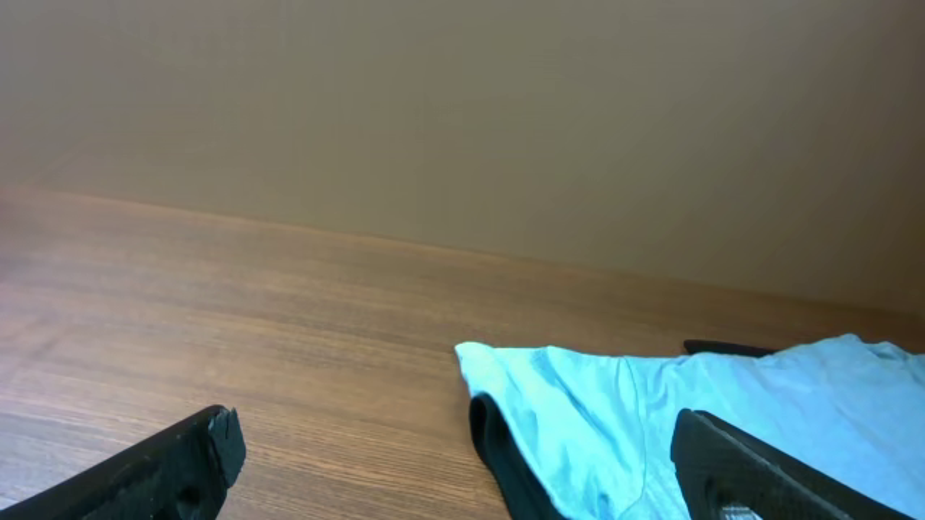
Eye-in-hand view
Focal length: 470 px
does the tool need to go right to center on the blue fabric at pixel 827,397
Yes

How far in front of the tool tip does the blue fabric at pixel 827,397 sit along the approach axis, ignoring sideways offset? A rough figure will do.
0.23 meters

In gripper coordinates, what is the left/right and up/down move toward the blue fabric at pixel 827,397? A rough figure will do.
0.31 meters right; 0.20 meters down

